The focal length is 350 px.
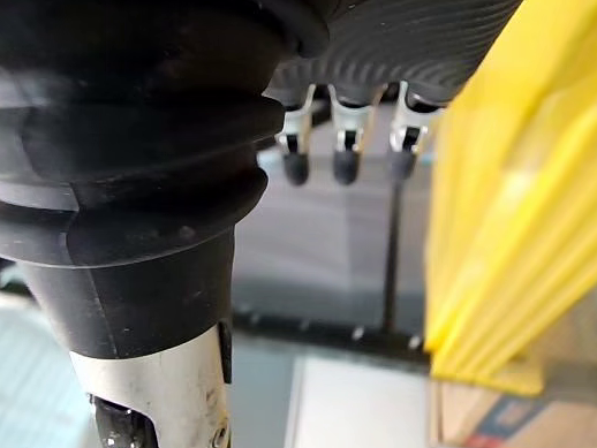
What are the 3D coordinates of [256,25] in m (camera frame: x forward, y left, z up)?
(0.060, 0.007, 0.035)

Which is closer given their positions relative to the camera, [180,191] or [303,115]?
[180,191]

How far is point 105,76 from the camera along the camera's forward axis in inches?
1.90

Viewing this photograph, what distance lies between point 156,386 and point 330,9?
90mm

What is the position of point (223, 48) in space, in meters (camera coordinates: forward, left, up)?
(0.058, 0.013, 0.029)

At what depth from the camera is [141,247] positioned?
2.42 inches

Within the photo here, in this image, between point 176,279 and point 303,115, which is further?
point 303,115

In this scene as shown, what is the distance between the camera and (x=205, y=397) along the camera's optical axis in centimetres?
9.0

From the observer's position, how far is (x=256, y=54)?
0.07 m

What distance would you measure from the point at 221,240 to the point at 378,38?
0.203 ft

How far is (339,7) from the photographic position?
7.1 centimetres

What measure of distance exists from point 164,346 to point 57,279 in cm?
2.6

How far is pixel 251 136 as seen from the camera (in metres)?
0.07

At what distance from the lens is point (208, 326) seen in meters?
0.08

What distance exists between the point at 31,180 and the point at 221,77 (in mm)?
34

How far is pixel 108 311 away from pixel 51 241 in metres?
0.02

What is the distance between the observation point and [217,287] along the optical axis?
82 mm

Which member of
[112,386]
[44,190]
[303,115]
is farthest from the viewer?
[303,115]

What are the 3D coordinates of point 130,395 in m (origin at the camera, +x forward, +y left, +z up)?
(0.080, 0.038, -0.039)

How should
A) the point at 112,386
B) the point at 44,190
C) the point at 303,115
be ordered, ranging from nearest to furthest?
the point at 44,190 < the point at 112,386 < the point at 303,115

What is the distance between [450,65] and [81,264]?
0.10 m

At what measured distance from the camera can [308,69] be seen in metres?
0.10
